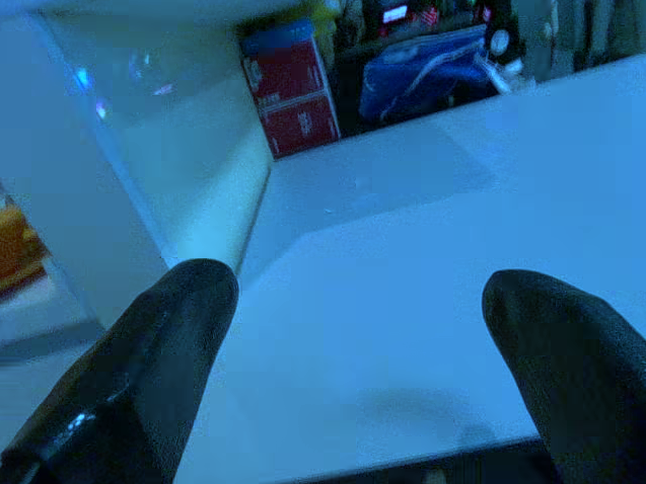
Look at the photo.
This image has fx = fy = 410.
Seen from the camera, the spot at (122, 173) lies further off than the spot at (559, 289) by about 19.9 cm.
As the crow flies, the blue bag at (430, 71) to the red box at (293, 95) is 25.9 cm.
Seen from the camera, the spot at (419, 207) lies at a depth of 41.7 cm.
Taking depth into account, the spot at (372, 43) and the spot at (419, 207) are 74.9 cm apart.
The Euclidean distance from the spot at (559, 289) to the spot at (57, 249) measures 31.5 cm.
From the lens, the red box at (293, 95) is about 74.1 cm away.
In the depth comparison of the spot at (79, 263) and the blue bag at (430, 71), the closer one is the spot at (79, 263).
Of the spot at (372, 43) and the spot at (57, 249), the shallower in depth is the spot at (57, 249).
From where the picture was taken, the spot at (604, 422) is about 6.2 cm away.
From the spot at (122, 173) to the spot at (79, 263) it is 7.5 cm.
